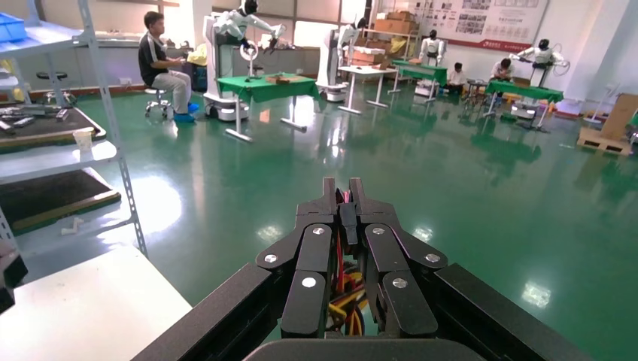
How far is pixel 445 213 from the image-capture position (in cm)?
295.9

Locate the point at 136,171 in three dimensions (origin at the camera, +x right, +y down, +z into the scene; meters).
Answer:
(-1.728, -0.123, 3.045)

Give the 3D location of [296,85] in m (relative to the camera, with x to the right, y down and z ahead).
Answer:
(-0.310, -1.237, 4.101)

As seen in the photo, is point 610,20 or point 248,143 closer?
point 248,143

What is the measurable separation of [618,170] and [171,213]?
557.7 cm

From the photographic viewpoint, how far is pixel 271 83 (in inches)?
151.16

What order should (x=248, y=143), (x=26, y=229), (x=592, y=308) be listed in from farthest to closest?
1. (x=248, y=143)
2. (x=592, y=308)
3. (x=26, y=229)

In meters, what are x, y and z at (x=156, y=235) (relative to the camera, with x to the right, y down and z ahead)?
(-1.131, 0.354, 2.242)

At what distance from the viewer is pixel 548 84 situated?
7084mm

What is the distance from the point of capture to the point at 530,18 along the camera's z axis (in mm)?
7012

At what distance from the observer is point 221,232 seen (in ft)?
7.657

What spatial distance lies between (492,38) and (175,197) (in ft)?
25.948

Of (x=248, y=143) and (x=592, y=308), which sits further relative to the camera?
(x=248, y=143)

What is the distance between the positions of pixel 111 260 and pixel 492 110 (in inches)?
288.72

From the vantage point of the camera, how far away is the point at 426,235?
262.5 cm

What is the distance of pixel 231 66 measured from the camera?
14.754 feet

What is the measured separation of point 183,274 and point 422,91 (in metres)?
7.345

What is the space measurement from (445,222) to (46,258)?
267.9cm

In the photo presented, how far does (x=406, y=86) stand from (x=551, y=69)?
3.076 m

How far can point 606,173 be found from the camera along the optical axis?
4.272 metres

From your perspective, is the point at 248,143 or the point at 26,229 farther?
the point at 248,143

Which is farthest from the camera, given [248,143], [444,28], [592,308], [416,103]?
[444,28]

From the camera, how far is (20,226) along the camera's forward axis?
1.459 m
